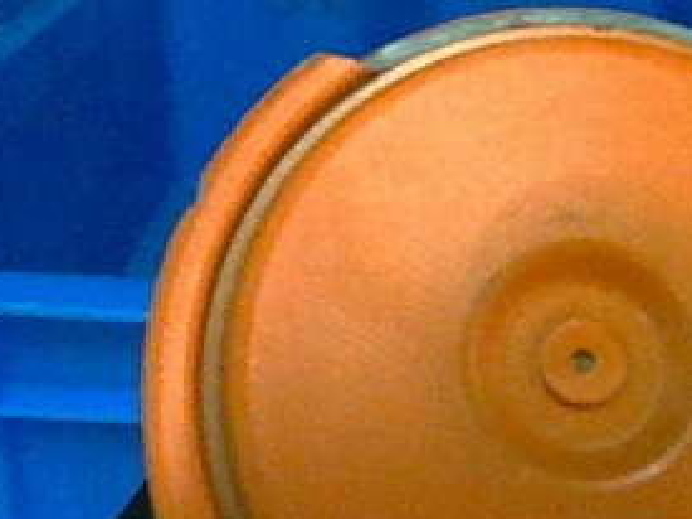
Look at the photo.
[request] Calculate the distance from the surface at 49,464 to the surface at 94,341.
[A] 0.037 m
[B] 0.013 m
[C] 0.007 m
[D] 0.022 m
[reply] A
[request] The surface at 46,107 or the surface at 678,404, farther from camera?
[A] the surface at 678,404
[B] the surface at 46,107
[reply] B
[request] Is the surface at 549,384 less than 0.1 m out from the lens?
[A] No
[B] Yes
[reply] B
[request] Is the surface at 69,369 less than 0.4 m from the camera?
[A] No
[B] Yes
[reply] B
